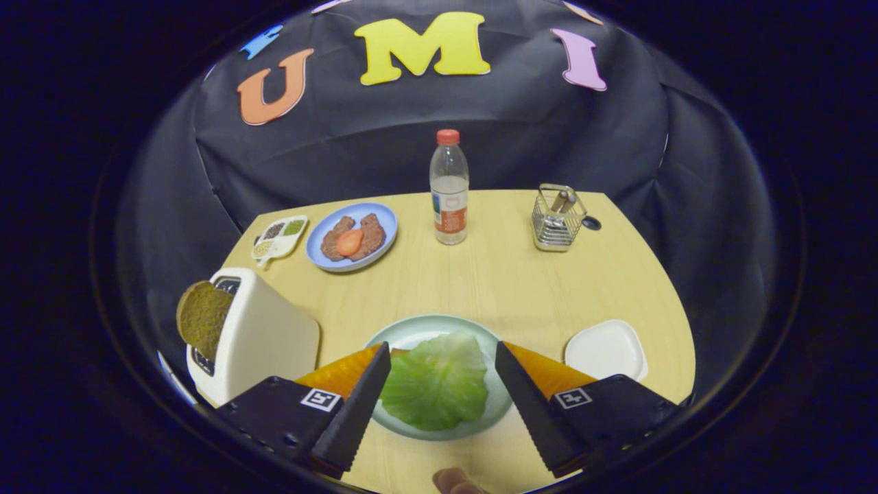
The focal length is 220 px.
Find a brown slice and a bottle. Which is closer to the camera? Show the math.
Brown slice: at (346, 224), depth: about 46.5 cm
Bottle: at (449, 170), depth: about 30.8 cm
Comparison: 30.8 < 46.5
Closer: bottle
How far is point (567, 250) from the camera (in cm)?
39.9
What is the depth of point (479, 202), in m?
0.55
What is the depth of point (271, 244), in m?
0.42
